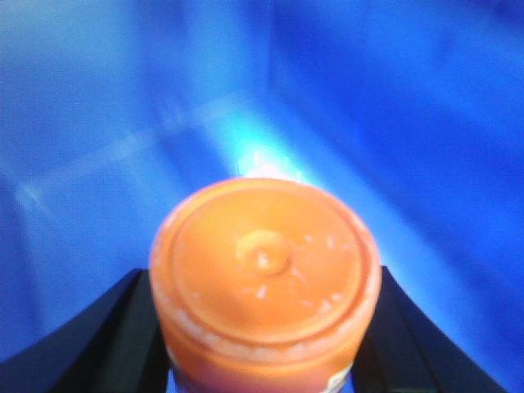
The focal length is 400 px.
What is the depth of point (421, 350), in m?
0.073
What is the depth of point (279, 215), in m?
0.089
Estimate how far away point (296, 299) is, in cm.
7.6
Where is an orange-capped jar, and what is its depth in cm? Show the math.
Pixel: (266, 266)
Opposite edges: (151, 285), (379, 285)
Apparent span = 379 - 151 = 228 px
Physical span ~ 4.4 cm
Depth = focal length * physical span / apparent span = 400 * 4.4 / 228 = 7.7 cm
